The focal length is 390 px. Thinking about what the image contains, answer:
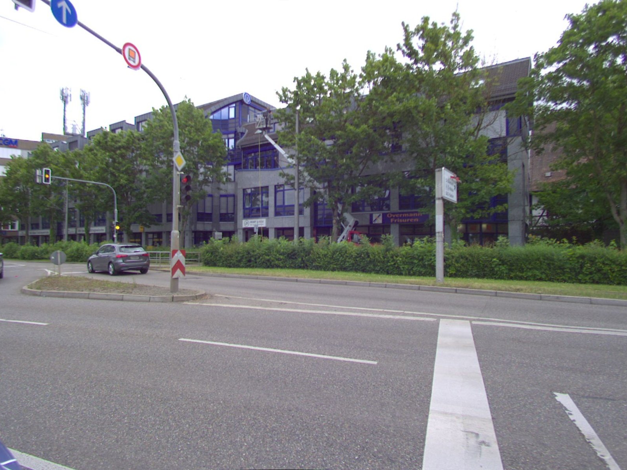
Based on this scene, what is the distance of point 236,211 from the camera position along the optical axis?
4172 cm

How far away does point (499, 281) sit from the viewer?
13.6 m

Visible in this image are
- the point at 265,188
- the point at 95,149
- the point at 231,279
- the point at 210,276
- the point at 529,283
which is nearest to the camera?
the point at 529,283

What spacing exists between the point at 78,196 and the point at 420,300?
43.6 meters

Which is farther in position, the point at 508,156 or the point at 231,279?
the point at 508,156

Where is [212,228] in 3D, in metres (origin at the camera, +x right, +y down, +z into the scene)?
(-11.02, -0.69, 42.01)

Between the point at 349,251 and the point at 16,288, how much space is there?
44.7ft

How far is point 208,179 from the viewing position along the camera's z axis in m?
36.4

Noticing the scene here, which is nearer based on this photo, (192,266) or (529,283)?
(529,283)

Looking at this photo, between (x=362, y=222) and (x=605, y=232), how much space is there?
15.3 metres

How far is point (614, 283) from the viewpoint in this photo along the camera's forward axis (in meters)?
14.1

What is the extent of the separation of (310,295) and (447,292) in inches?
148

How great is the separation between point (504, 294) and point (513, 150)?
696 inches

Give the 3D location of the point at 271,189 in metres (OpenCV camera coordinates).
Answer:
(-3.78, -3.97, 34.70)

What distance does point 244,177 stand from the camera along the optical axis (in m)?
36.3

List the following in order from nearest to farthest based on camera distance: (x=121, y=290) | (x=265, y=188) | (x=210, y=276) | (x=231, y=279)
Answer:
1. (x=121, y=290)
2. (x=231, y=279)
3. (x=210, y=276)
4. (x=265, y=188)

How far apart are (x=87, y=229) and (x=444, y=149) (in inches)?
1546

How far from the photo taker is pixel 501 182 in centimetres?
2149

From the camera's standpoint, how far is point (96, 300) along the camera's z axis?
10.3m

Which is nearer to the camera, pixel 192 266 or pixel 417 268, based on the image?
pixel 417 268

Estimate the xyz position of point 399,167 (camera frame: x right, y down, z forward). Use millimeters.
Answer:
(6136, -4728, 28759)

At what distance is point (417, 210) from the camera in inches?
1103

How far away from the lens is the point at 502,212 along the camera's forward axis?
26345mm
